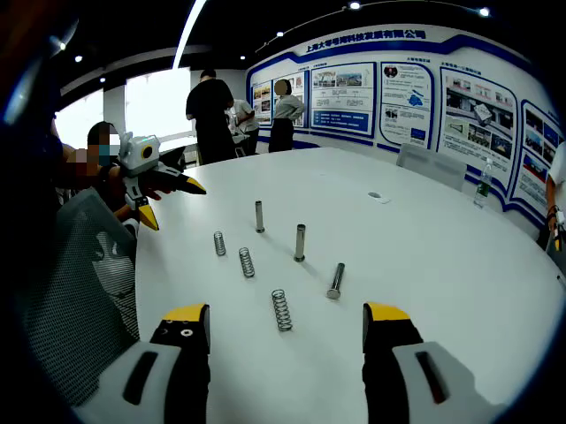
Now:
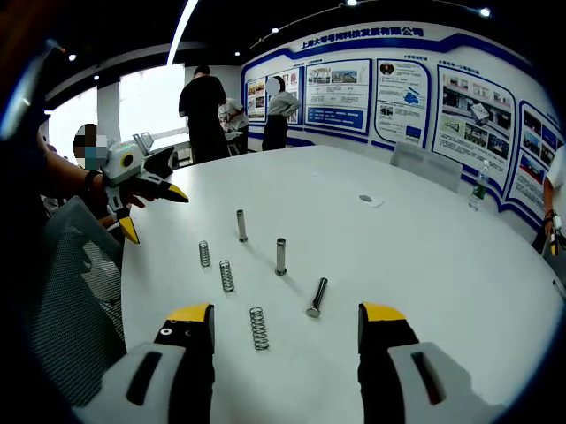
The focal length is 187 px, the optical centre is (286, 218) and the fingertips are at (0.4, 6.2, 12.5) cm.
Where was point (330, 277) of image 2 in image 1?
[346, 263]
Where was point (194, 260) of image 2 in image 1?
[209, 249]
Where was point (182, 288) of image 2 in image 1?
[199, 275]
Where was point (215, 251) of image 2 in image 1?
[230, 241]
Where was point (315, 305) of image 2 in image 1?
[334, 287]
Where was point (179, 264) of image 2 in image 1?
[195, 253]
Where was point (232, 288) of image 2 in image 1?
[252, 274]
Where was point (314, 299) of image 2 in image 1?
[333, 283]
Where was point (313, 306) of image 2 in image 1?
[333, 289]
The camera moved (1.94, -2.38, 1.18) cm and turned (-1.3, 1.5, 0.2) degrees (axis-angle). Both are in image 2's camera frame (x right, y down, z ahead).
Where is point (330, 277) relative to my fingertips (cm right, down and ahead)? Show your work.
Match in image 1: (346, 263)
Lens distortion: small
Without the rotation = (346, 263) rotated by (1.3, -1.5, -0.2) degrees = (340, 258)
Parallax in y = 258 - 277 = -19 px
Pixels from centre = 258 - 218 = 40 px
Depth = (focal length × move down - pixels from centre × move ahead) / parallax = (187 × (-2.38) - 40 × 1.18) / (-19) = (-445.06 - 47.2) / (-19) = -492.26 / (-19) = 25.9 cm
Right of the camera ≈ 6.4 cm
Down from the camera ≈ 8.6 cm
Offset = (right, down, depth) - fingertips = (6.4, 8.6, 25.9) - (0.4, 6.2, 12.5) = (6.0, 2.4, 13.4) cm
Between the fingers? no
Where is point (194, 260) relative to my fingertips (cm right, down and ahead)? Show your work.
Match in image 1: (209, 249)
Lens distortion: too large to triangulate
Depth by eye ≈ 27.3 cm
Right of the camera ≈ -15.0 cm
Down from the camera ≈ 6.7 cm
Offset = (right, down, depth) - fingertips = (-15.0, 6.7, 27.3) - (0.4, 6.2, 12.5) = (-15.4, 0.5, 14.8) cm
Between the fingers? no
